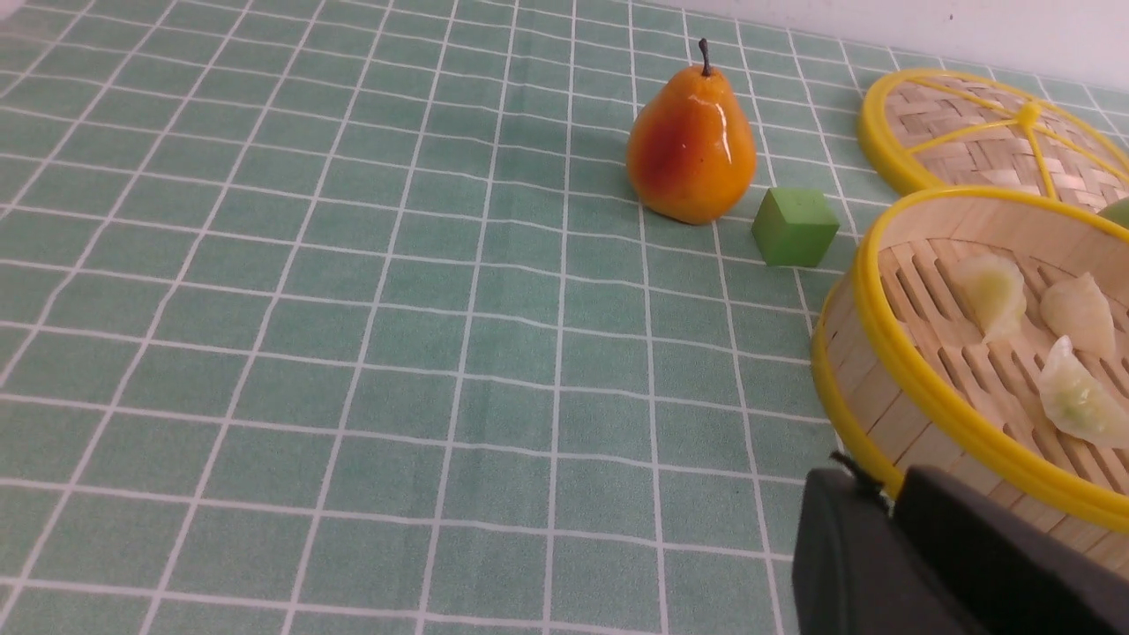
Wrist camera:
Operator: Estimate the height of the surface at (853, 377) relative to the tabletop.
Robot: 2.9cm.
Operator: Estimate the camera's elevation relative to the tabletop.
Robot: 30.1cm.
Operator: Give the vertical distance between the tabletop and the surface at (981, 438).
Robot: 6.0cm.
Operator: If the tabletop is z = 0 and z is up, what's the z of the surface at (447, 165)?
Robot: 0.0cm.
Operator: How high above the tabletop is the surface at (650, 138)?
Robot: 5.0cm.
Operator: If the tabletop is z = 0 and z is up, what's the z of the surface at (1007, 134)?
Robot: 2.8cm.
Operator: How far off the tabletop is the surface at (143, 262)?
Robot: 0.0cm.
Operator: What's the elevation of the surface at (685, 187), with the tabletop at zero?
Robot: 3.3cm.
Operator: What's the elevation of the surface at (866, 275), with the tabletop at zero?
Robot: 6.3cm.
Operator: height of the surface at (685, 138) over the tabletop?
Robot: 6.0cm.
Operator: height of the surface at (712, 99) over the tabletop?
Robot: 8.0cm.
